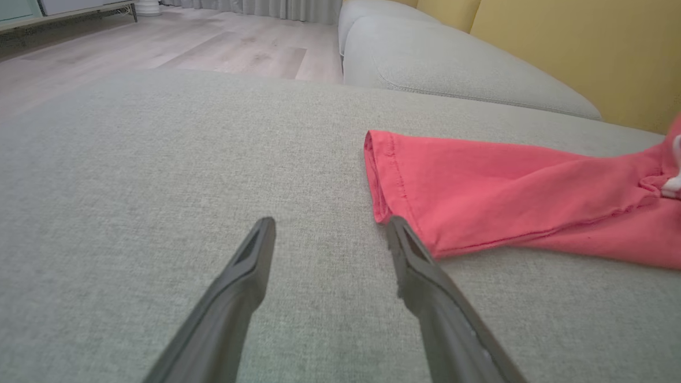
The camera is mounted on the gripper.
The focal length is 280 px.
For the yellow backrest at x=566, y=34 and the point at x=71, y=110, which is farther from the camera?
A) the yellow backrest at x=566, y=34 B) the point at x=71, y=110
A) the yellow backrest at x=566, y=34
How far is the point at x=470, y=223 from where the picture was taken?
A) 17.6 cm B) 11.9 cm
A) 17.6 cm
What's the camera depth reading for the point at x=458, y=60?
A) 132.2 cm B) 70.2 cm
B) 70.2 cm
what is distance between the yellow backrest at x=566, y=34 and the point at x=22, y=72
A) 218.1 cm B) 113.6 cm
A) 218.1 cm
